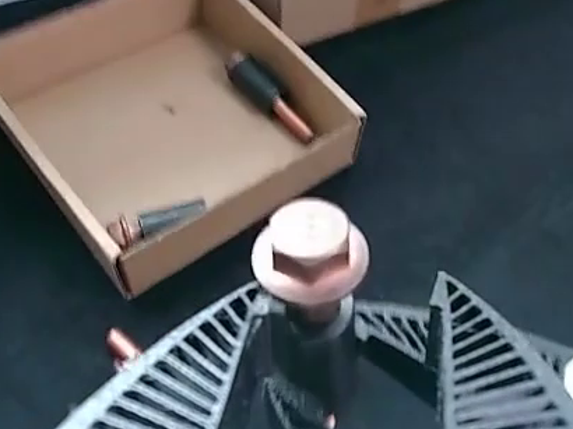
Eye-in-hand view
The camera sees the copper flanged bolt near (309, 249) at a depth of 10.5 cm.
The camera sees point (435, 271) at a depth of 33.9 cm.
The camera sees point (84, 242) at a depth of 33.1 cm.
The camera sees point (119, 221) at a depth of 32.3 cm.
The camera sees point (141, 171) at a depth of 34.7 cm.
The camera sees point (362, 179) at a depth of 36.8 cm.
